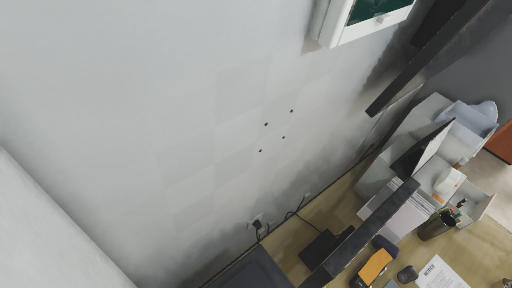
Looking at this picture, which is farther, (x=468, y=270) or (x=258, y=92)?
(x=468, y=270)

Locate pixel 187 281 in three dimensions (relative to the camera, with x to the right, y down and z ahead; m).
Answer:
(-0.294, 0.590, 1.123)

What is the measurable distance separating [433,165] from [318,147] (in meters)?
0.652

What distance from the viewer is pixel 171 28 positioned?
32.7 centimetres

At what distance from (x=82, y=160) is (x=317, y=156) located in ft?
3.066

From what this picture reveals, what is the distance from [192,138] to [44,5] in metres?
0.295

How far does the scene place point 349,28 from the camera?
1.583 feet

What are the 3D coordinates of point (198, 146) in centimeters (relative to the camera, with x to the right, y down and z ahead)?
(-11.6, 0.5, 52.9)

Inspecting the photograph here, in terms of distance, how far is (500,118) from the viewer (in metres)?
1.299

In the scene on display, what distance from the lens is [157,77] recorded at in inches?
14.20

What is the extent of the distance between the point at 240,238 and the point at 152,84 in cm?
101.0

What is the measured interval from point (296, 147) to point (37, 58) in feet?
2.433

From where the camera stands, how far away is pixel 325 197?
4.780ft

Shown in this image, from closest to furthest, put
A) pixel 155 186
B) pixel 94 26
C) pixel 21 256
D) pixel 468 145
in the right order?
pixel 21 256 < pixel 94 26 < pixel 155 186 < pixel 468 145

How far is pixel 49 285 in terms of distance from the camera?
22.1 cm

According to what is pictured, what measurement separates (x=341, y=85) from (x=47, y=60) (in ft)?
2.357

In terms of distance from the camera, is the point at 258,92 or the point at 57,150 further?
the point at 258,92

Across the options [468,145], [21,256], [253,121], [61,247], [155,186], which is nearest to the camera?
[21,256]

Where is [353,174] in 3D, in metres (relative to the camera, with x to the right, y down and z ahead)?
(0.591, 0.185, 1.586)

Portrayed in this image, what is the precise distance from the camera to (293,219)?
1.348m

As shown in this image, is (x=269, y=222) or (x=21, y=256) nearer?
(x=21, y=256)

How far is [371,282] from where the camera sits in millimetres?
1127

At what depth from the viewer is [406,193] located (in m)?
0.958
